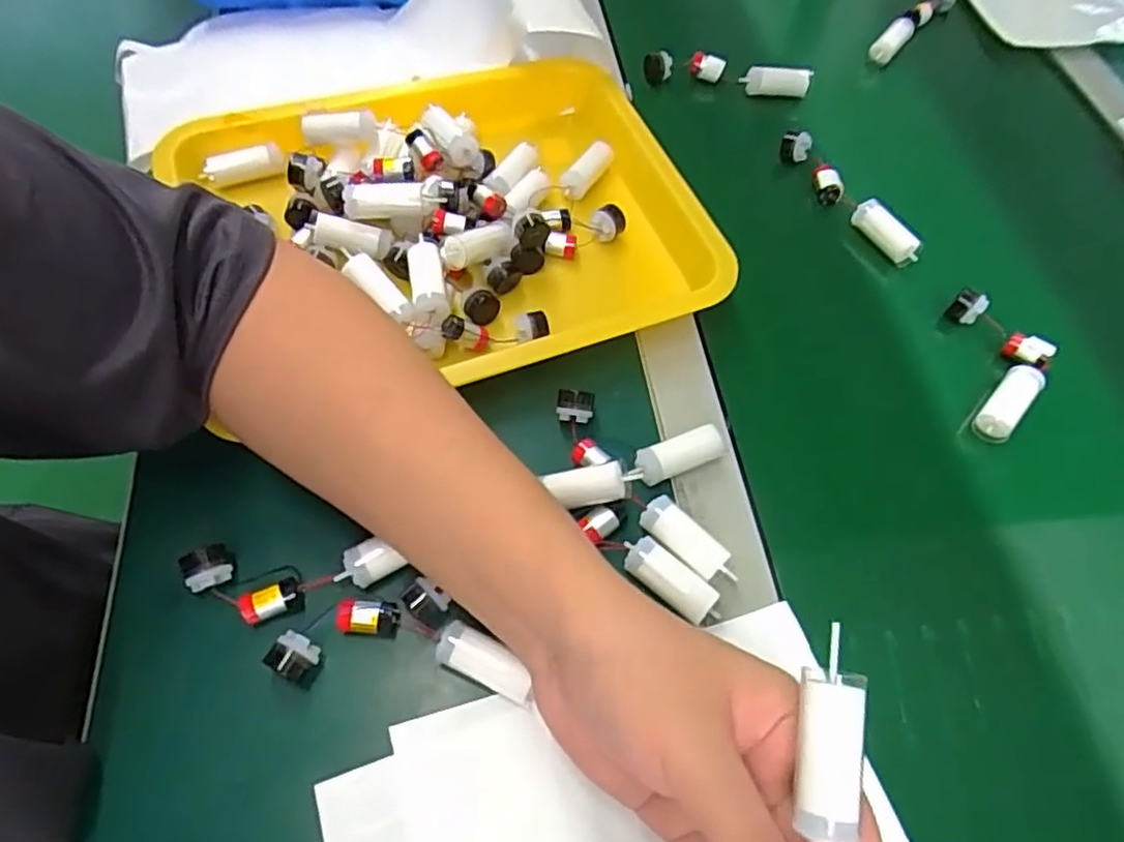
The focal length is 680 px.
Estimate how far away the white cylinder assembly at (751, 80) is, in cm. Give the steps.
Opposite edges: (642, 64), (811, 83)
Physical size: about 14.3 cm
Apparent size = sqrt((811 - 642)^2 + (83 - 64)^2) = 170 px
Distance = focal length * physical size / apparent size = 680 * 14.3 / 170 = 57.2 cm
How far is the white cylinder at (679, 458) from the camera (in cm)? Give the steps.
Opposite edges: (636, 470), (722, 436)
Physical size: about 5.2 cm
Apparent size = sqrt((722 - 636)^2 + (470 - 436)^2) = 92 px
Distance = focal length * physical size / apparent size = 680 * 5.2 / 92 = 38.4 cm
